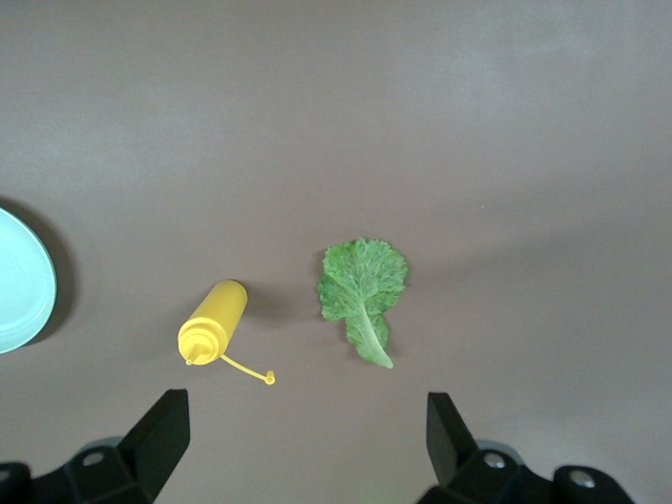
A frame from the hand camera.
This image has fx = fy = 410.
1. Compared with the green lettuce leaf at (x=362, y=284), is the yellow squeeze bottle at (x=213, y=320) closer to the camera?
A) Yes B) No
A
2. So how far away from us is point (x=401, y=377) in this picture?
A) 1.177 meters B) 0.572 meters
B
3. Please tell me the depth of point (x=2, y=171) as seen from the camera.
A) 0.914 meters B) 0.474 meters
B
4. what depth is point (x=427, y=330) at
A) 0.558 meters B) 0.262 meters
A
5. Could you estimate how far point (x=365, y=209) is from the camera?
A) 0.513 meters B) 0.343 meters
A
